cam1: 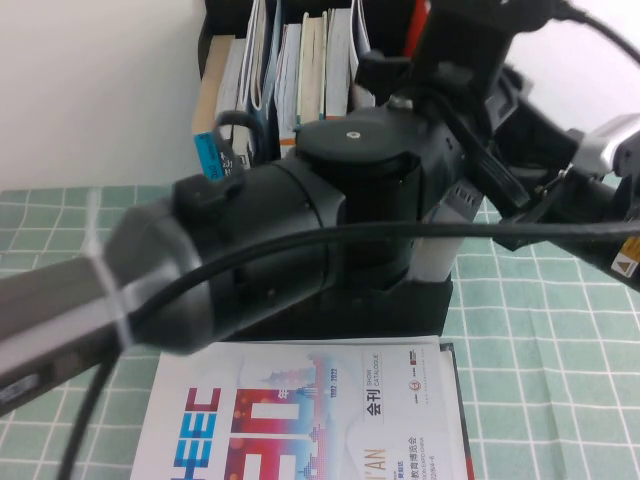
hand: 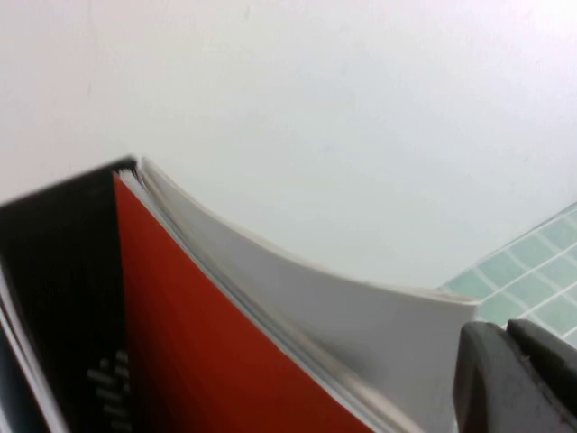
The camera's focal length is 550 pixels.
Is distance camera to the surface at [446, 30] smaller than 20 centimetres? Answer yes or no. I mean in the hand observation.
No
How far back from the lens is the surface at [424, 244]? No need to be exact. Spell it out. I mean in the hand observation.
Fifty-two centimetres
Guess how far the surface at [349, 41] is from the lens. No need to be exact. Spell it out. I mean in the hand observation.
Thirty-five centimetres
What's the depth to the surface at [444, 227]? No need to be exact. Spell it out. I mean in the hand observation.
Fifty-three centimetres
